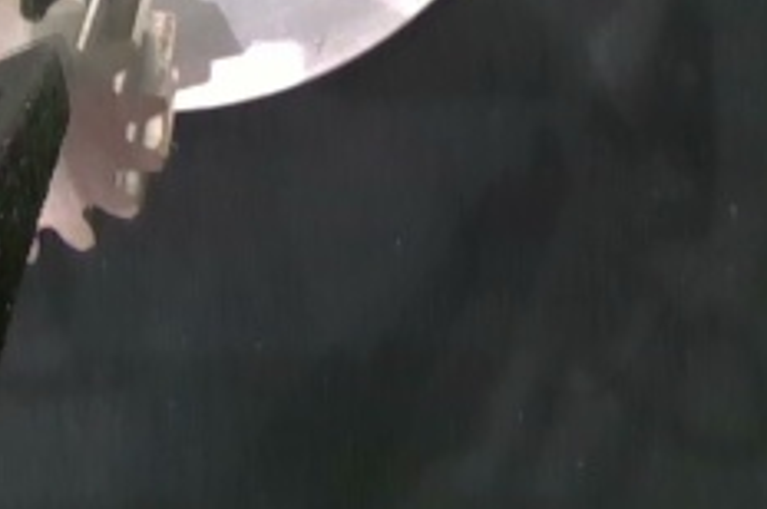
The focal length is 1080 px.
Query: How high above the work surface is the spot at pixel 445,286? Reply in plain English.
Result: Its height is 0.0 inches.
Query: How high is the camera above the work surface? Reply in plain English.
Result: It's 7.3 inches up.
